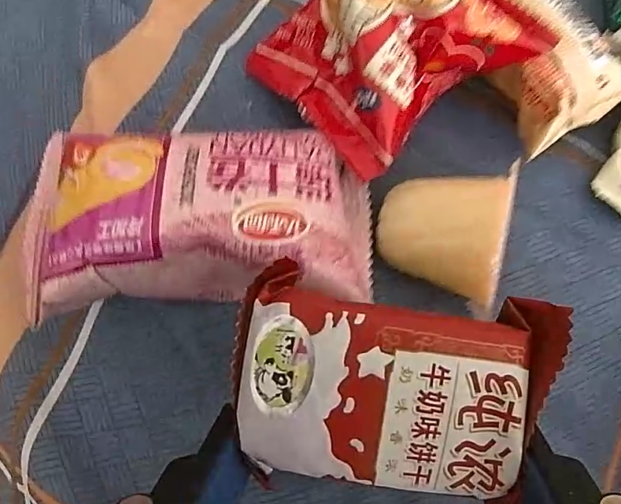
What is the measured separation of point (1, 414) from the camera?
13.4 cm

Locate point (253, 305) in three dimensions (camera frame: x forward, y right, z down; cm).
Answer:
(9.9, -1.2, 1.1)

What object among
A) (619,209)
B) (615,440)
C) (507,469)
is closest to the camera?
(507,469)

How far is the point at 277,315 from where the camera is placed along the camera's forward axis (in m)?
0.097

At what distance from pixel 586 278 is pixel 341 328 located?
10.6 cm

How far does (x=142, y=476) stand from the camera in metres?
0.131

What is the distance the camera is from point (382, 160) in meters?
0.133

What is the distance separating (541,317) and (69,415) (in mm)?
139

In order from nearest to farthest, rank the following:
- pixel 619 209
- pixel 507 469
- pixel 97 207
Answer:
pixel 507 469
pixel 97 207
pixel 619 209

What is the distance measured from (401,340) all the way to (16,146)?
0.158 meters

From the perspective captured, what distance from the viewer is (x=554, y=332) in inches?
3.44

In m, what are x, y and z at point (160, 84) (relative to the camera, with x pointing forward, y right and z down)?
(0.165, -0.056, -0.062)

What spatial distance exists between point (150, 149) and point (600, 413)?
16.5cm

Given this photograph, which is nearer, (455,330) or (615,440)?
(455,330)

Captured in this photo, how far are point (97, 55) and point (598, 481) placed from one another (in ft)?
0.802

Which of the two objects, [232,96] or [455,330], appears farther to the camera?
[232,96]

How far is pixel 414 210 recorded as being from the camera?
13.1 centimetres

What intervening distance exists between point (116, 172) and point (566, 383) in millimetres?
152

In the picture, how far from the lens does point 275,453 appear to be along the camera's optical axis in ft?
0.301

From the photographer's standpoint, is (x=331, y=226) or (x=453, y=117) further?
(x=453, y=117)

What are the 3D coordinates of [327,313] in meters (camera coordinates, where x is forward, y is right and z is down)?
(0.096, 0.003, 0.012)

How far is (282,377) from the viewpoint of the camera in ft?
0.307

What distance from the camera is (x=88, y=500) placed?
0.128 metres
